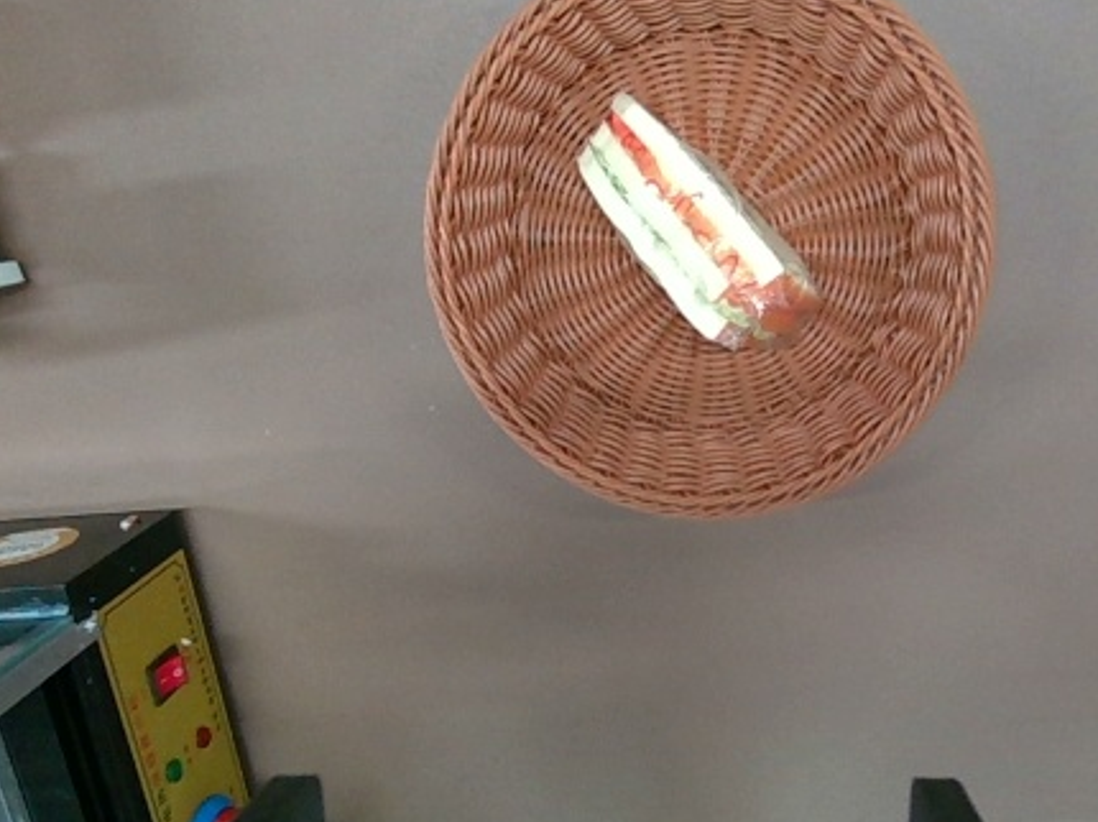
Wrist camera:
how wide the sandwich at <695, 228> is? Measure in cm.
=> About 5.9 centimetres, judging by the image.
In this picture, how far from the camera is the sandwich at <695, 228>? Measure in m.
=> About 0.460 metres from the camera.
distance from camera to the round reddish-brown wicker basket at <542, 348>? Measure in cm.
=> Around 56.8 centimetres.
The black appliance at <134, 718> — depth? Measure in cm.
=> About 55.1 centimetres.
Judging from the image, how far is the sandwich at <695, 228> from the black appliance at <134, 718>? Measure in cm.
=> That's roughly 41.3 centimetres.
